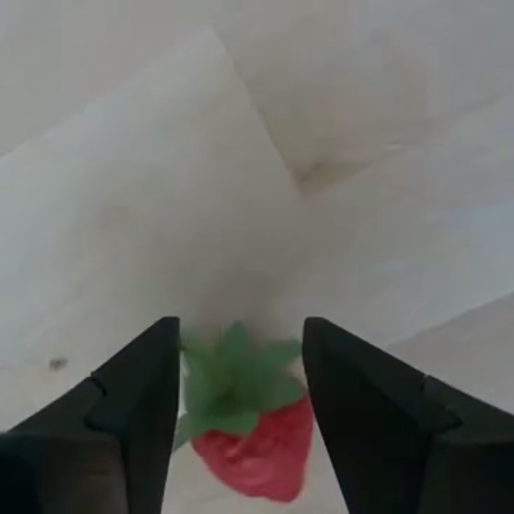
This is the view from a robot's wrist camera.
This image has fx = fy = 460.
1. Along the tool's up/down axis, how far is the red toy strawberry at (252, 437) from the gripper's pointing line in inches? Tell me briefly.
Nudge it 1.2 inches down.
